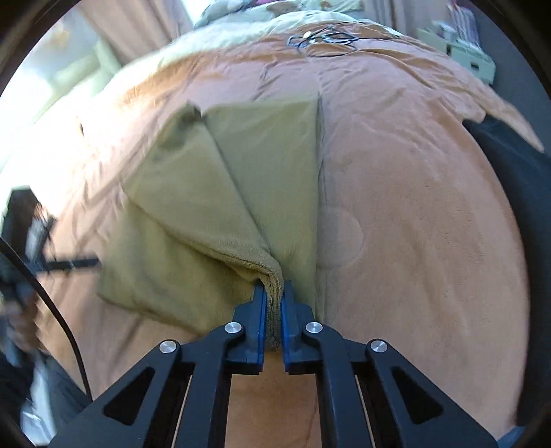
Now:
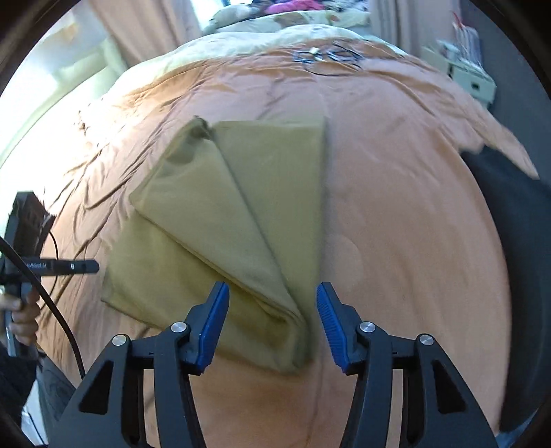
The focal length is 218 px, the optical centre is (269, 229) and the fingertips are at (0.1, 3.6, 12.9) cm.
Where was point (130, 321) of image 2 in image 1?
[124, 313]
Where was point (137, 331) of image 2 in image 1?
[131, 323]
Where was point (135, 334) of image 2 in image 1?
[128, 327]
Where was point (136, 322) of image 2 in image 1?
[129, 314]
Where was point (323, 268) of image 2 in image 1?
[320, 243]
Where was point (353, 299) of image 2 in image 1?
[356, 274]
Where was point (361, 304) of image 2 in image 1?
[365, 279]
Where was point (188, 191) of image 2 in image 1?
[179, 175]
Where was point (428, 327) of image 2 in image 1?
[439, 304]
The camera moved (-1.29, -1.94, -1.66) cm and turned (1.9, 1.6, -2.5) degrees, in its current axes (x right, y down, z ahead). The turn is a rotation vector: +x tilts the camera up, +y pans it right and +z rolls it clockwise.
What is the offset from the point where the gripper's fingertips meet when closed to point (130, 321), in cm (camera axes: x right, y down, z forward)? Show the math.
Match in image 1: (124, 313)
Lens distortion: significant, but it mostly cancels in the depth
With the camera's turn undone = (124, 313) rotated by (-1.9, -1.6, 2.5) degrees = (109, 316)
Disparity in x = 109 - 130 = -21 px
Pixels from centre = 109 - 269 = -160 px
Depth = (focal length * move right - pixels from centre * move ahead) / disparity = (218 * (-1.29) - (-160) * (-1.66)) / (-21) = (-281.22 - 265.6) / (-21) = -546.82 / (-21) = 26.0 cm
Right of the camera: about -21.4 cm
Down from the camera: about 14.1 cm
From the fingertips = (right, down, depth) - fingertips = (-21.4, 14.1, 26.0) - (0.1, 3.6, 12.9) = (-21.5, 10.5, 13.1) cm
Would closing now pinch that exact spot? no
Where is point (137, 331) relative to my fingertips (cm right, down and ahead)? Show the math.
Match in image 1: (131, 323)
Lens distortion: too large to triangulate
Estimated depth: about 24.2 cm
Right of the camera: about -18.7 cm
Down from the camera: about 14.6 cm
From the fingertips = (right, down, depth) - fingertips = (-18.7, 14.6, 24.2) - (0.1, 3.6, 12.9) = (-18.8, 11.0, 11.3) cm
Would closing now pinch that exact spot? no
